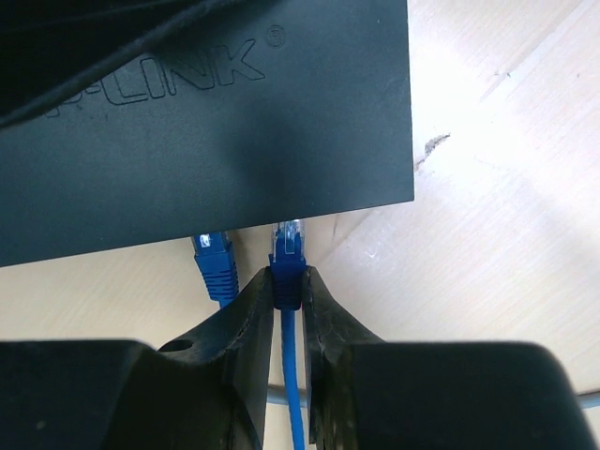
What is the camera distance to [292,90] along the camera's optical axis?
9.9 centimetres

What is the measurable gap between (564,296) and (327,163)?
0.133 meters

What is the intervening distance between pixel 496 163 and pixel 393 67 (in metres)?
0.064

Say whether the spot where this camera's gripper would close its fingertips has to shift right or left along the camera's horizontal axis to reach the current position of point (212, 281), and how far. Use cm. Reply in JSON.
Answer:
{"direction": "left", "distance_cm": 2.9}

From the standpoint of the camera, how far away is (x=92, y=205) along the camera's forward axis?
11.3 centimetres

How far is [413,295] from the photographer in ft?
0.533

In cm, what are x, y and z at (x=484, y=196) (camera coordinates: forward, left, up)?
(14.2, -7.0, 1.2)

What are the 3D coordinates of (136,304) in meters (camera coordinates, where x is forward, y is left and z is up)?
(0.164, 0.074, -0.034)

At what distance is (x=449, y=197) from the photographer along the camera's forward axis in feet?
0.465

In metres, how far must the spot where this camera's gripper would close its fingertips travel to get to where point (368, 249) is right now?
0.034

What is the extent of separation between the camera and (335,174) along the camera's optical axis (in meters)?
0.108

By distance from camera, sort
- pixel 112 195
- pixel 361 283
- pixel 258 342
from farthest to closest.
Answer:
pixel 361 283
pixel 112 195
pixel 258 342

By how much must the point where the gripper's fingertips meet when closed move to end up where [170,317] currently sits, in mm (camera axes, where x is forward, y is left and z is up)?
(18, 54, -21)

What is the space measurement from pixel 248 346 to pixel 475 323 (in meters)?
0.131

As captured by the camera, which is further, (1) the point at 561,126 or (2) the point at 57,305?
(2) the point at 57,305

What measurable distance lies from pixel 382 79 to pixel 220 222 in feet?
0.204

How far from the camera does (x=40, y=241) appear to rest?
11.8 centimetres

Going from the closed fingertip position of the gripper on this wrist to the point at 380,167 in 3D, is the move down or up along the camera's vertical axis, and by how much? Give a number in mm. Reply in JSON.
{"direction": "up", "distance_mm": 37}

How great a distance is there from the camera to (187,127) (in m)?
0.104

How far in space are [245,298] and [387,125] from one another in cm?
6.4

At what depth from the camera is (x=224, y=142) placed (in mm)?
105

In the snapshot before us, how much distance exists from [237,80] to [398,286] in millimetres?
107

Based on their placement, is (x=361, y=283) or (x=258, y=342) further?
(x=361, y=283)

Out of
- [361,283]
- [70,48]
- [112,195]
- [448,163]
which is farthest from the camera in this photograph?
[361,283]

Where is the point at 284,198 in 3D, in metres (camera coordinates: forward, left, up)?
(0.112, 0.005, 0.009)

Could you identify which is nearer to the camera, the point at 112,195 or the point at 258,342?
the point at 258,342

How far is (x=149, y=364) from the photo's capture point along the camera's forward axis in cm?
3.6
